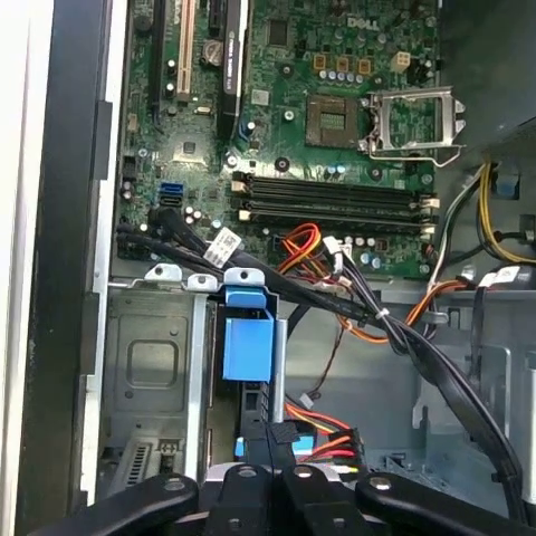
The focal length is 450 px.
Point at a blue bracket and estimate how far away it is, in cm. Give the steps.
Location: (247, 335)
Edge pixels: (247, 380), (250, 287)
Apparent size = √((250 - 247)² + (380 - 287)²) = 93 px
True size ≈ 4.0 cm
Depth = focal length · true size / apparent size = 450 · 4.0 / 93 = 19.4 cm
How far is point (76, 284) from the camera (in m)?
0.166
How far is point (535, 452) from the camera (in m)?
0.200
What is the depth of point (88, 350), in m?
0.171
